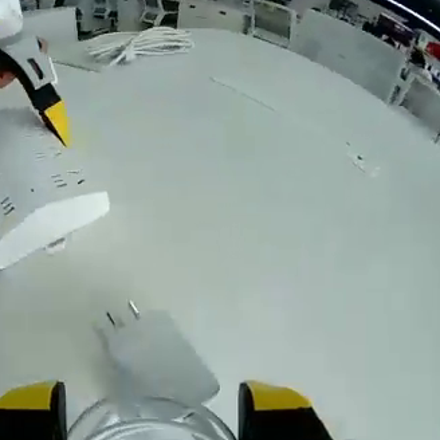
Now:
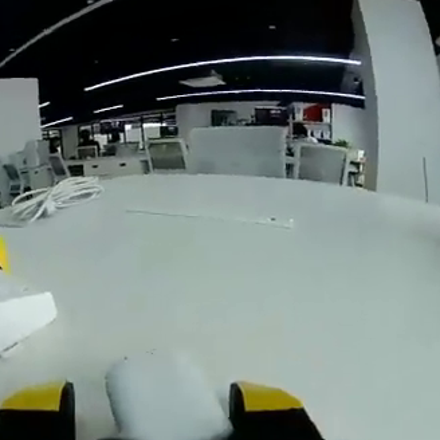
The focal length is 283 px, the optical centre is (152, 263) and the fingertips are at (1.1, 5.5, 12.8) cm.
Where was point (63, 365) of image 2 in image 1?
[106, 271]
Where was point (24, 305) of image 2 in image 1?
[76, 205]
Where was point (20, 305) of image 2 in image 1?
[72, 205]
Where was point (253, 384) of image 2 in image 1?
[263, 383]
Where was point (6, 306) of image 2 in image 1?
[56, 208]
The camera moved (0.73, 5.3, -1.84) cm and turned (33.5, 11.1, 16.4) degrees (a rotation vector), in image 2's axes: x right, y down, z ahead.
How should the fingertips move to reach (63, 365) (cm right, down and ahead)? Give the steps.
Same point in image 1: (106, 271)
Lens distortion: noticeable, but triangulation still works here
Without the rotation = (106, 271) rotated by (-33.5, -11.1, -16.4) degrees = (62, 495)
Parallax in y = 495 − 365 = 130 px
Pixels from centre = 495 − 263 = 232 px
Depth = (focal length × move down − pixels from centre × move ahead) / parallax = (283 × 5.3 − 232 × (-1.84)) / 130 = (1499.9 − (-426.88)) / 130 = 1926.78 / 130 = 14.8 cm
Right of the camera ≈ -5.0 cm
Down from the camera ≈ 5.8 cm
From the fingertips = (right, down, depth) − fingertips = (-5.0, 5.8, 14.8) − (1.1, 5.5, 12.8) = (-6.1, 0.3, 2.0) cm
If I closed now, would that point be between the fingertips? no
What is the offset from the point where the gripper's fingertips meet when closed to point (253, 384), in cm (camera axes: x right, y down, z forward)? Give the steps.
Same point in image 1: (263, 383)
Lens distortion: noticeable, but triangulation still works here
Without the rotation = (263, 383) rotated by (-33.5, -11.1, -16.4) degrees = (316, 595)
Parallax in y = 595 − 384 = 211 px
Pixels from centre = 595 − 263 = 332 px
Depth = (focal length × move down − pixels from centre × move ahead) / parallax = (283 × 5.3 − 332 × (-1.84)) / 211 = (1499.9 − (-610.88)) / 211 = 2110.78 / 211 = 10.0 cm
Right of the camera ≈ 4.0 cm
Down from the camera ≈ 4.8 cm
From the fingertips = (right, down, depth) − fingertips = (4.0, 4.8, 10.0) − (1.1, 5.5, 12.8) = (2.9, -0.7, -2.8) cm
If I closed now, would that point be between the fingertips? maybe
